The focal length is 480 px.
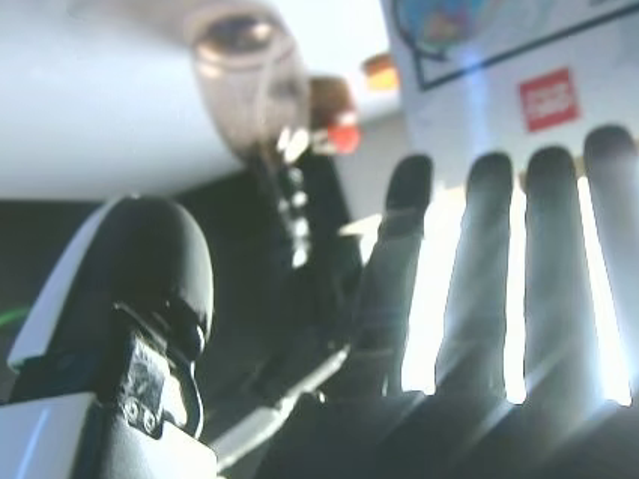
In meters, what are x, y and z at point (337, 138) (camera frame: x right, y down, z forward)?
(0.020, -0.101, 0.487)

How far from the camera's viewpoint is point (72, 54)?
1.057 ft

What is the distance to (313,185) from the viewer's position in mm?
702

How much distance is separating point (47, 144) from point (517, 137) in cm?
42.7

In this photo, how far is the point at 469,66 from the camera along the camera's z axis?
0.216 meters

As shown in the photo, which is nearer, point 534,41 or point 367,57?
point 534,41

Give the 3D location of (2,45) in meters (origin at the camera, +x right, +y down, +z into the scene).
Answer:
(-0.177, -0.109, 0.296)

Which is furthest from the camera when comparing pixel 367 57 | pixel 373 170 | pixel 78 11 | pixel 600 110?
pixel 373 170

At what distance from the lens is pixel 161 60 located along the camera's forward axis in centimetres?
35.7

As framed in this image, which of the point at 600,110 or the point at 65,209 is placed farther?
the point at 65,209

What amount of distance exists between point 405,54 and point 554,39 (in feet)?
0.230

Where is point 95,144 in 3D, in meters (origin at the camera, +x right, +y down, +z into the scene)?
(-0.213, -0.091, 0.498)

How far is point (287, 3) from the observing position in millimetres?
320

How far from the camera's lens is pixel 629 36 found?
0.183 meters

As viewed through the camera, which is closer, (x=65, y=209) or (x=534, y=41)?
(x=534, y=41)

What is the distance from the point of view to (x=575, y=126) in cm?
19.5

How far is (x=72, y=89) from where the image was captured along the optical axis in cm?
37.0

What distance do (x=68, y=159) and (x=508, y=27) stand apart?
1.523 feet

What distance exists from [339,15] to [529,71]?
0.191 metres

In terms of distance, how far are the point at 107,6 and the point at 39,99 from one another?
130 mm

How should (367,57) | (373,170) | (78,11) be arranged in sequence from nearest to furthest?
1. (78,11)
2. (367,57)
3. (373,170)

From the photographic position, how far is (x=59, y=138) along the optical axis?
1.519 ft

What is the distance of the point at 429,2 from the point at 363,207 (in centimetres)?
46.6
